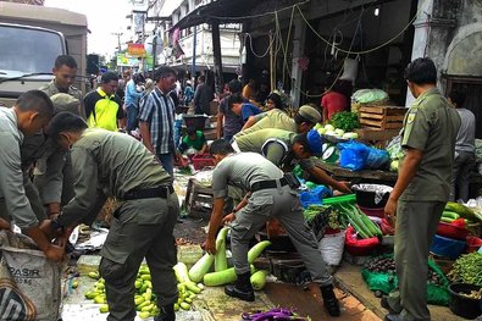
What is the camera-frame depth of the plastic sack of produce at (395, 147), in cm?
753.1
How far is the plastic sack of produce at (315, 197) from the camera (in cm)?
586.3
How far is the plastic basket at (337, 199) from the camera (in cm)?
566.4
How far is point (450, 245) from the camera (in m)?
5.219
